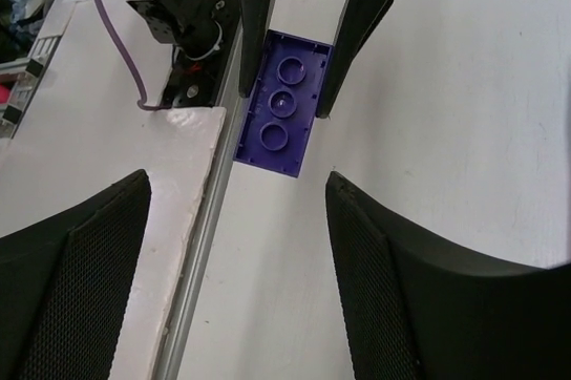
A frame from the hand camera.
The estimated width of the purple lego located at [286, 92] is 0.031m.
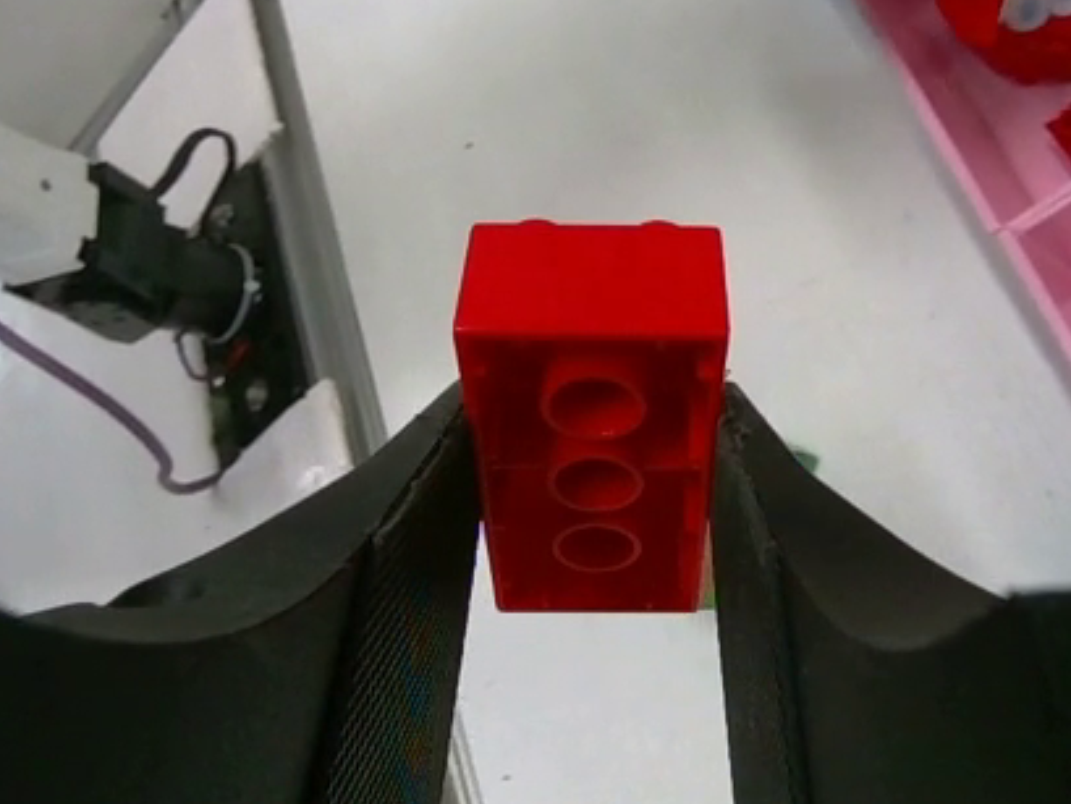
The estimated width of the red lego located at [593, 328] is 0.030m.
